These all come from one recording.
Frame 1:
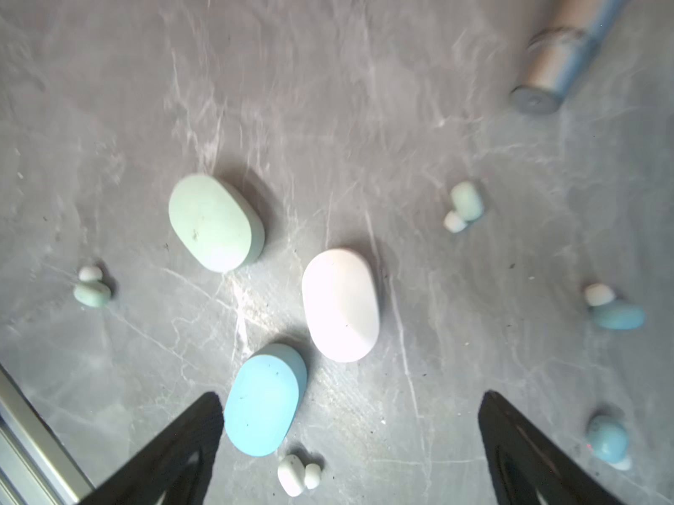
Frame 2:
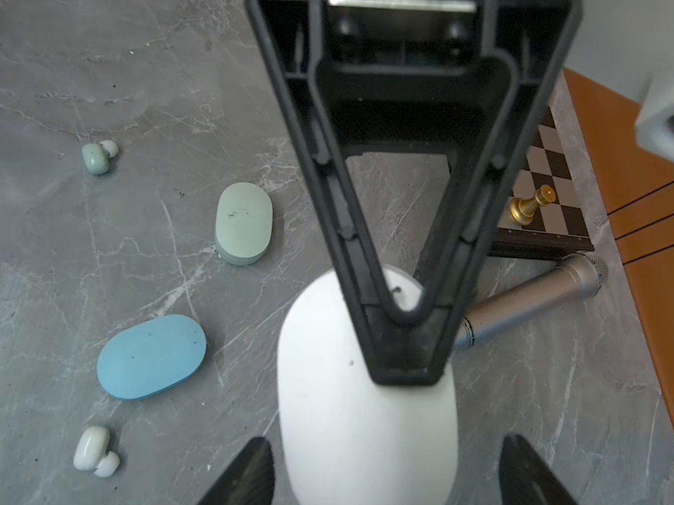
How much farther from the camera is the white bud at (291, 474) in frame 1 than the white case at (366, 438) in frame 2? 9.0 cm
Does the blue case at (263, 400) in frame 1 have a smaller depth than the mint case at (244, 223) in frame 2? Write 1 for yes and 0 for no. 1
